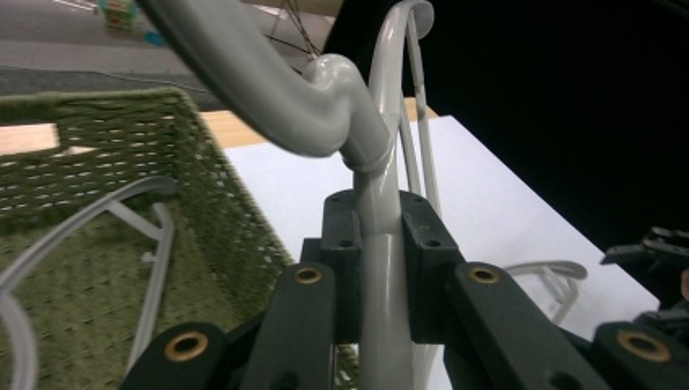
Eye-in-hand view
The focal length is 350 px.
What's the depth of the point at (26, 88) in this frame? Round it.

about 1.21 m

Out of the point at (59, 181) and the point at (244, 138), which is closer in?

the point at (59, 181)

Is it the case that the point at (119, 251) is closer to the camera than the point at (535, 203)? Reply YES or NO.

YES

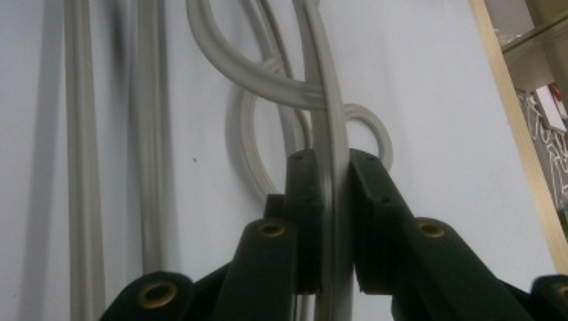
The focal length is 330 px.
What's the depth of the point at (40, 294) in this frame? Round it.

about 0.15 m

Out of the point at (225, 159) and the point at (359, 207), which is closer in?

the point at (359, 207)

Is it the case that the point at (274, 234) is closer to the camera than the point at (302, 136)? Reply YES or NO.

YES

